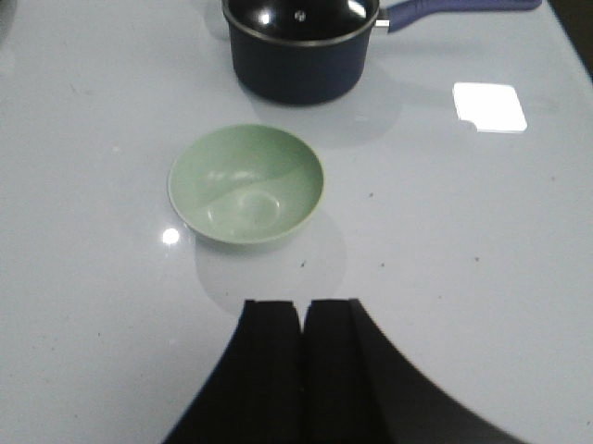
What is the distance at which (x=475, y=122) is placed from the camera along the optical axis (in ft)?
1.731

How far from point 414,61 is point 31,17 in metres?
0.507

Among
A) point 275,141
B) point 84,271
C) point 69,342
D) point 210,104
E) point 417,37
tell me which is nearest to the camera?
point 69,342

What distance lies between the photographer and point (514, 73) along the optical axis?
23.00 inches

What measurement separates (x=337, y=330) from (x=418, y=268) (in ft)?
1.077

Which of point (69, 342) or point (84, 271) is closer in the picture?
point (69, 342)

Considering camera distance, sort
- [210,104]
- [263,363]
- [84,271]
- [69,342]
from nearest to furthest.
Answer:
[263,363] < [69,342] < [84,271] < [210,104]

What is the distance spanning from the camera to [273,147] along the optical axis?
0.441m

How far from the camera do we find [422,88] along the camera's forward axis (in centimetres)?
55.9

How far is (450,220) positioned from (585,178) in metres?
0.165

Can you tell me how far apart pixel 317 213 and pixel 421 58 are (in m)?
0.287

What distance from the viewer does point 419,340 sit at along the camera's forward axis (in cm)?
37.4

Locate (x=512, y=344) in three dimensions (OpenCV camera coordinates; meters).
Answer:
(0.179, 0.109, 0.376)

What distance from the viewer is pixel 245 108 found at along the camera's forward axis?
526 mm

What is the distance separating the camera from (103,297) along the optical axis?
385 millimetres

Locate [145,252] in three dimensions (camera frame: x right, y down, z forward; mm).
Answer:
(-133, 37, 411)

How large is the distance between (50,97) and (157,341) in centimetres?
32.4

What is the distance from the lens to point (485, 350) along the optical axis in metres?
0.372

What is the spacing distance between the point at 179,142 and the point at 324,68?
0.572 feet

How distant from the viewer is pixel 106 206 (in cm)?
43.8

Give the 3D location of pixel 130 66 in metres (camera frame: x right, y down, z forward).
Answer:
(-0.198, -0.176, 0.558)

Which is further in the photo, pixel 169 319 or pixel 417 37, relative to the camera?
pixel 417 37

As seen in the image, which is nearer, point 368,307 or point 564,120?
point 368,307
